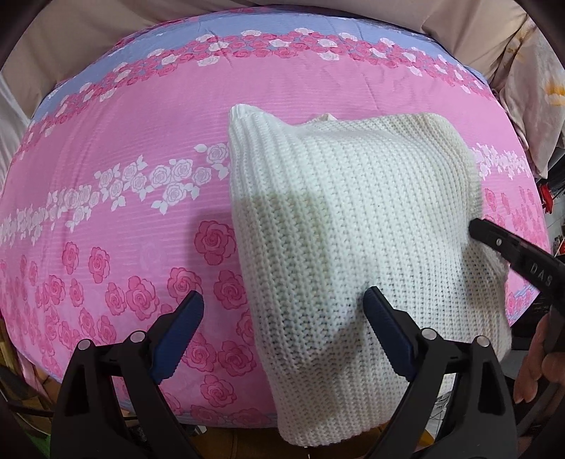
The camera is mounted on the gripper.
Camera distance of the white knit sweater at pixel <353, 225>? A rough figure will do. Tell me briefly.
Approximately 118 mm.
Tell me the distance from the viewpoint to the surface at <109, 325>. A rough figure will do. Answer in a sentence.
I'd say 152 mm.
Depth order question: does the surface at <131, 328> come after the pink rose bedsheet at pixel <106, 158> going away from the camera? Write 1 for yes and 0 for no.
0
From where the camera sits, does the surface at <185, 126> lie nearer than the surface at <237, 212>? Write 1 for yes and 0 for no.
0
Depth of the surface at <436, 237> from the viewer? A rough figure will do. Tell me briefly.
130 mm or so.
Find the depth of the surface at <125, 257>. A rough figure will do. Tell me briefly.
Close to 172 mm.
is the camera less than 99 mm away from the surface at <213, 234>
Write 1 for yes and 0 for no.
0
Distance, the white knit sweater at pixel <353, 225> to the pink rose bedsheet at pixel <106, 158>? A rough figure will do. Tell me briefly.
Around 287 mm.
